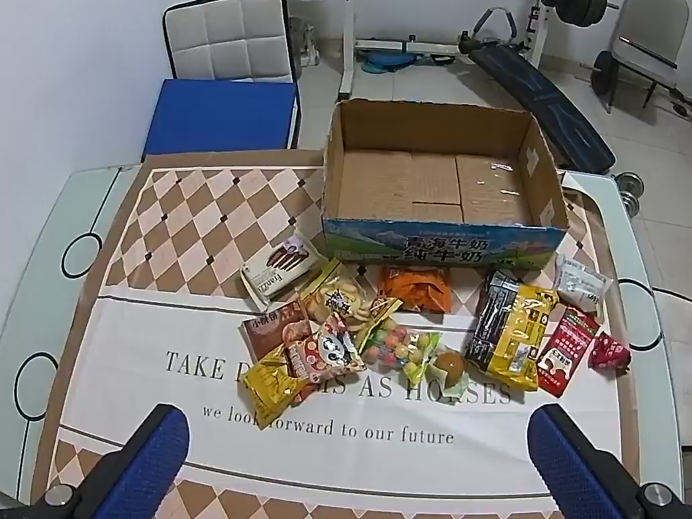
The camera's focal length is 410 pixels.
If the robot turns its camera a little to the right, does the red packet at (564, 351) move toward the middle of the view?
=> yes
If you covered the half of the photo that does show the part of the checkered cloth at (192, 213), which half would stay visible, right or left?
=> right
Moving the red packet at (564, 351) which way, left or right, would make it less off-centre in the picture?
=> left
